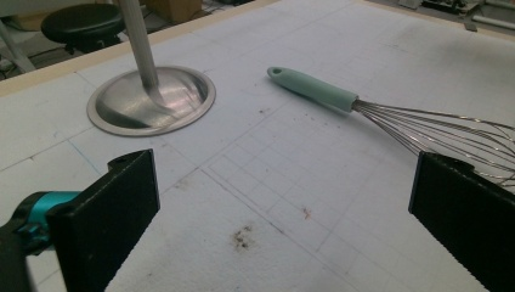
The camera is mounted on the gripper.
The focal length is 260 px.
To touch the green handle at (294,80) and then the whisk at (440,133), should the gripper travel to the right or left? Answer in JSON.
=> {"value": "right"}
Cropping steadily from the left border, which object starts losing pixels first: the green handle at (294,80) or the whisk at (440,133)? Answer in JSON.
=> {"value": "the green handle"}
